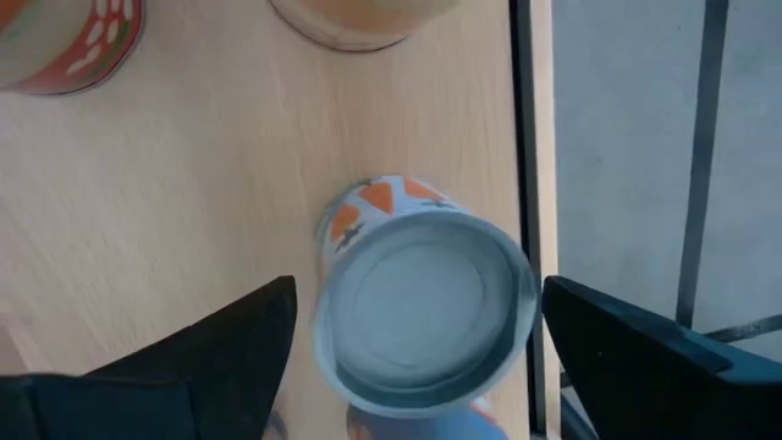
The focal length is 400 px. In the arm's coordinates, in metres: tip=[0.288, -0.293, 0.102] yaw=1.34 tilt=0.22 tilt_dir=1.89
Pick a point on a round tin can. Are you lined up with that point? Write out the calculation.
Round tin can: pixel (422, 306)
Going straight down, the gripper lands at: (415, 274)
Offset right in the picture: about 0.002 m
Offset up in the picture: about -0.010 m
Picture right, in the arm's axes = (cos(yaw), sin(yaw)) = (cos(1.34), sin(1.34)) = (0.229, 0.973)
Picture up, in the arm's axes = (-sin(yaw), cos(yaw)) = (-0.973, 0.229)
Move = offset right * picture right + offset up * picture up = 0.002 * (0.229, 0.973) + (-0.010) * (-0.973, 0.229) = (0.010, 0.000) m
Target = tip + move = (0.288, -0.293) + (0.010, 0.000) = (0.298, -0.293) m
Distance to move = sqrt(0.010^2 + 0.000^2) = 0.010 m
Lined up (within 0.02 m)? 0.010 < 0.02, so yes
